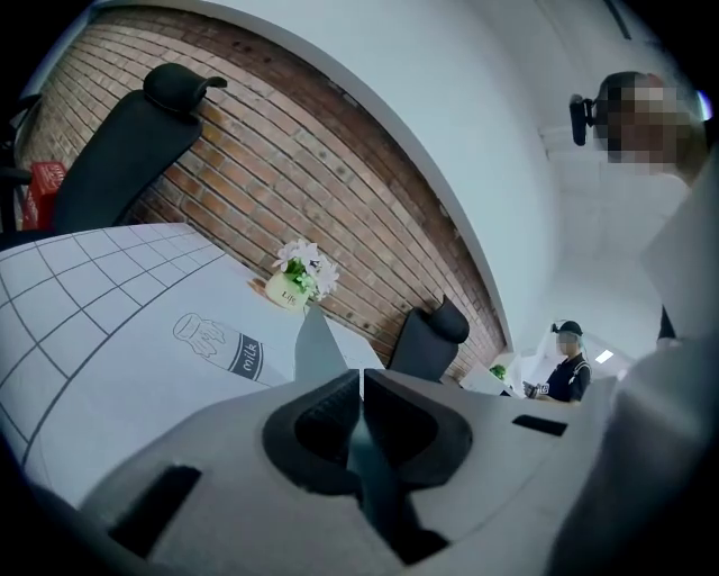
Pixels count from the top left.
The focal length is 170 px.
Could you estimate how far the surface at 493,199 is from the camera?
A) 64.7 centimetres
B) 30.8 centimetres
A
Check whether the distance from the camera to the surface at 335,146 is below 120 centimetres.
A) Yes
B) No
A
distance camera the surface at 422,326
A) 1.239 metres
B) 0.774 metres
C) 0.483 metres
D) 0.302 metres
B
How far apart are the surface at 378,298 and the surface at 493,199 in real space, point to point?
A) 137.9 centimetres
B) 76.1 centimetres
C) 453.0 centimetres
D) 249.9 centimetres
B
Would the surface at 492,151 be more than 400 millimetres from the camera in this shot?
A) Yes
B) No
A
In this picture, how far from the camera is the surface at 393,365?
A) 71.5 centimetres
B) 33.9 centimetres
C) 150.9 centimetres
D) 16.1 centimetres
A
